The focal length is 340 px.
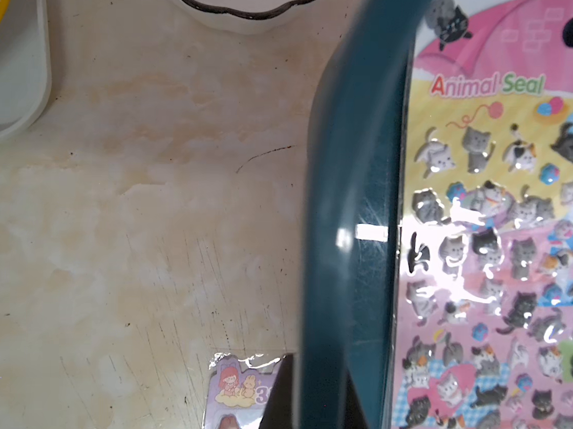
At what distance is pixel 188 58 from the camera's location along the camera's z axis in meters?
0.221

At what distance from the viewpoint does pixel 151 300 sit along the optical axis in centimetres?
21.4

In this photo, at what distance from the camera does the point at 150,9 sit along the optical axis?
0.217 m

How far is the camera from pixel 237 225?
0.733 ft

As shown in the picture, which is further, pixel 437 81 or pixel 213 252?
pixel 213 252

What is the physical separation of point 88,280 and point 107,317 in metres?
0.023

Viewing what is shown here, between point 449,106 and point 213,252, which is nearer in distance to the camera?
point 449,106

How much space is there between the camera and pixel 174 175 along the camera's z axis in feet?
0.713

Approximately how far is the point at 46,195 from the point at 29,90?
0.056 m

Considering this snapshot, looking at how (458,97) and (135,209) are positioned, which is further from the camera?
(135,209)

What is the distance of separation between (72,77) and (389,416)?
232 mm

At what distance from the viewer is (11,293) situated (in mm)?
201

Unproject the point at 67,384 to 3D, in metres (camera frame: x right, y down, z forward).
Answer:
(-0.120, 0.087, 0.205)

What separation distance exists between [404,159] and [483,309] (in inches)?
2.12

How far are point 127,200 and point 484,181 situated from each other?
19.1cm

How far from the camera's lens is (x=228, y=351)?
22.1 centimetres

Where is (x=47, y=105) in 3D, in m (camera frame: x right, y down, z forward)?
(-0.139, -0.061, 0.205)

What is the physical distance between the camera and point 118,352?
21.0 cm

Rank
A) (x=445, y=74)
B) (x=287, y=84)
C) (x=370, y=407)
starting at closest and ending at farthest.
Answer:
(x=445, y=74), (x=370, y=407), (x=287, y=84)

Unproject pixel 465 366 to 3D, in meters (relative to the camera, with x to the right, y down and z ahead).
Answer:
(0.059, 0.046, 0.113)

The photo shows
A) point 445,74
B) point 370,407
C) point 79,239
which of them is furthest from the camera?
point 79,239

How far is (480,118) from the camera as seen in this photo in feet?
0.293

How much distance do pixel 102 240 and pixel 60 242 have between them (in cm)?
2.1
